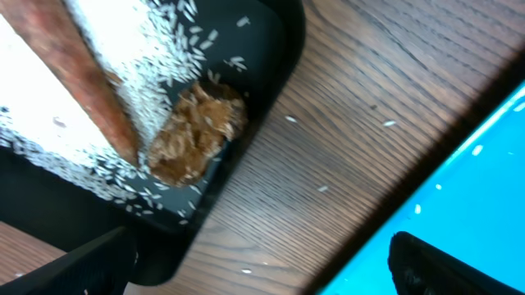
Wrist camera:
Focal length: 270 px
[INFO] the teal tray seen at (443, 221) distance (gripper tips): 0.14 metres
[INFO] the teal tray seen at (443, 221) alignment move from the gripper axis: 0.12 metres to the right / 0.04 metres down
